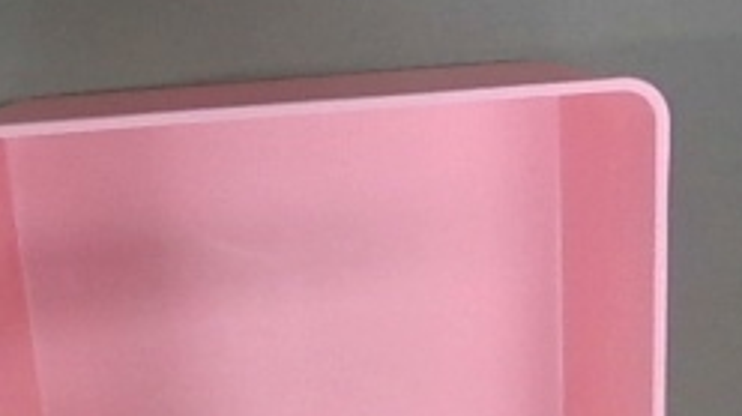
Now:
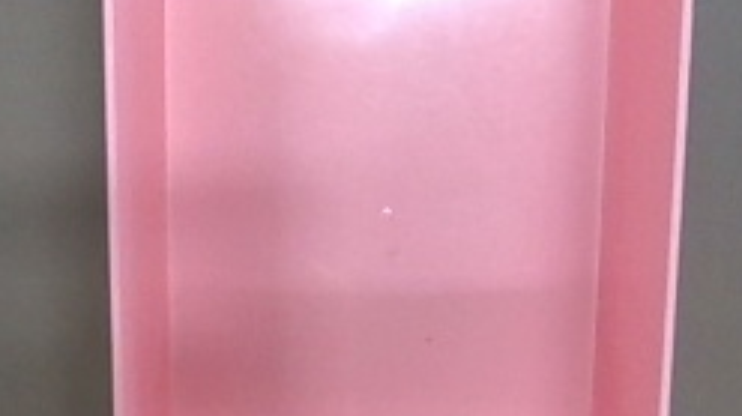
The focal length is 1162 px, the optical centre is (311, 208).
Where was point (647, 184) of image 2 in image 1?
out of view
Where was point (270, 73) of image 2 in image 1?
[155, 291]
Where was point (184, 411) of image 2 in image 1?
out of view
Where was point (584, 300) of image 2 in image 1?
out of view
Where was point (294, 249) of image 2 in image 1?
out of view
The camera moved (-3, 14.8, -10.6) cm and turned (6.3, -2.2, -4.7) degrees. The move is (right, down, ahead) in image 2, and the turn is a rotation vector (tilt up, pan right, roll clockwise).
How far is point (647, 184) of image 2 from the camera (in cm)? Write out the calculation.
Match in image 1: out of view, so can't triangulate
Depth: about 51.4 cm
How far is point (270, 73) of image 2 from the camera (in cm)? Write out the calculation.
Match in image 1: (155, 291)
Lens distortion: small
Without the rotation = (155, 291) rotated by (-6.3, 2.2, 4.7) degrees = (187, 409)
Shift in y = 409 - 73 = 336 px
Pixels from centre = 409 - 208 = 201 px
Depth = (focal length * move down - pixels from centre * move ahead) / shift = (1162 * 14.8 - 201 * (-10.6)) / 336 = (17197.6 - (-2130.6)) / 336 = 19328.2 / 336 = 57.5 cm
